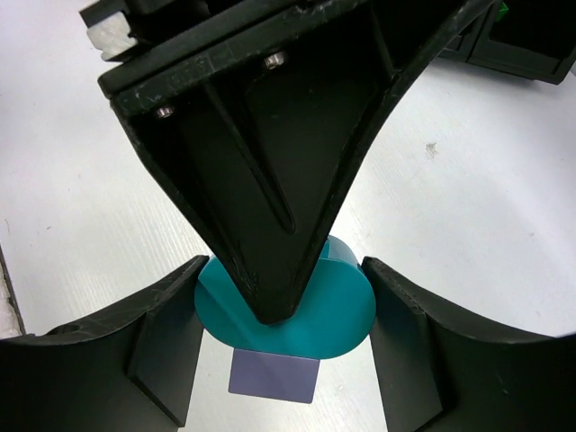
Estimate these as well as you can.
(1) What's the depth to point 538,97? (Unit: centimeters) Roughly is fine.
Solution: Its depth is about 45 centimeters.
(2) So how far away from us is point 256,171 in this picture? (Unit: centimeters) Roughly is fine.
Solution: The camera is 9 centimeters from point 256,171.
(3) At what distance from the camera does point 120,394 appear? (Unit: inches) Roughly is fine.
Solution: I'd say 3 inches.
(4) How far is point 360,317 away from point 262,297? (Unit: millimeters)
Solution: Estimated: 35 millimeters.
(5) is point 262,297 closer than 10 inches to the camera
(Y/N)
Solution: Y
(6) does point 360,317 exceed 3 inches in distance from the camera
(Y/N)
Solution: Y
